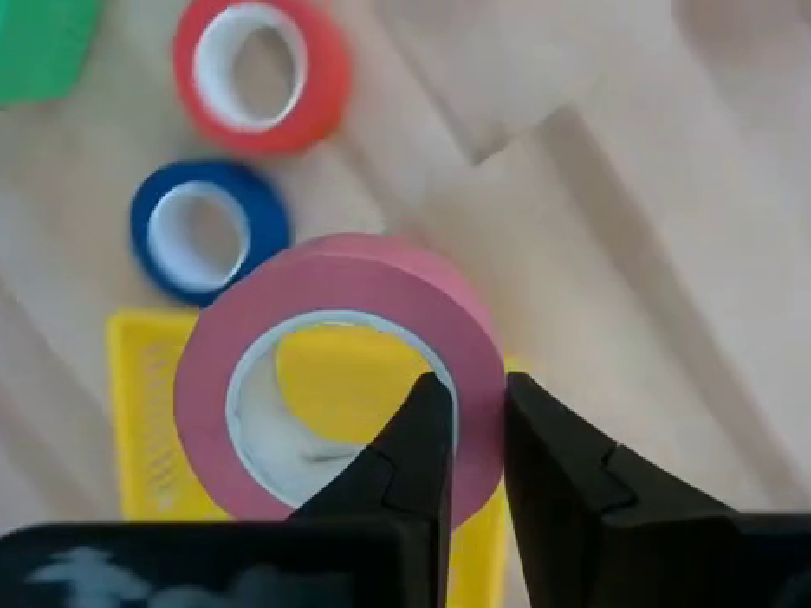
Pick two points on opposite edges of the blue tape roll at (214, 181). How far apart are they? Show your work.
Actual span ≈ 6.1 cm
Edges: (143, 266), (263, 178)
Span in the image = √((263 - 143)² + (266 - 178)²) = 149 px
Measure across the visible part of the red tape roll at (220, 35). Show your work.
Actual span ≈ 6.5 cm
Edges: (175, 77), (350, 77)
Span in the image = 350 - 175 = 175 px
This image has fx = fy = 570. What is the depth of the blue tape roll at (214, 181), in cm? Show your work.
Depth = focal length · actual span / span in the image = 570 · 6.1 / 149 = 23.3 cm
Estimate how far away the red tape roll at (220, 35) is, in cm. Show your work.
Depth = focal length · actual span / span in the image = 570 · 6.5 / 175 = 21.2 cm
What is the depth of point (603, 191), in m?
0.218
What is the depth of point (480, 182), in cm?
22.4
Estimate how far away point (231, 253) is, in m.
0.249
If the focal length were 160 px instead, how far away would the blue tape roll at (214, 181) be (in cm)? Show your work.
Depth = focal length · actual span / span in the image = 160 · 6.1 / 149 = 6.6 cm
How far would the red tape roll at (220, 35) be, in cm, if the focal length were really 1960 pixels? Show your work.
Depth = focal length · actual span / span in the image = 1960 · 6.5 / 175 = 72.8 cm
